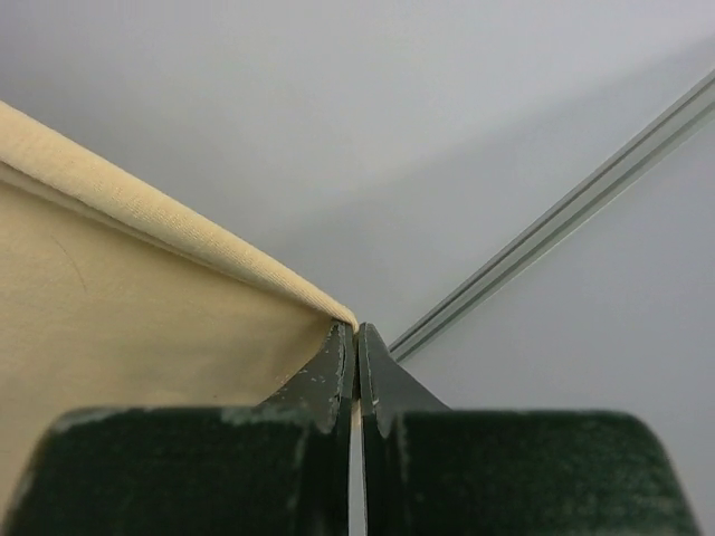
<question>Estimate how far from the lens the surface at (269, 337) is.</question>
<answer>roughly 149mm</answer>
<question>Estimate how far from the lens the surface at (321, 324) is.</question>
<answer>roughly 145mm</answer>
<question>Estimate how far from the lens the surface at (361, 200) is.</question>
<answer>roughly 568mm</answer>
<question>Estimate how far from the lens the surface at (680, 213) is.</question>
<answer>roughly 487mm</answer>
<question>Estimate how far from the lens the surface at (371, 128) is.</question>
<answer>roughly 503mm</answer>
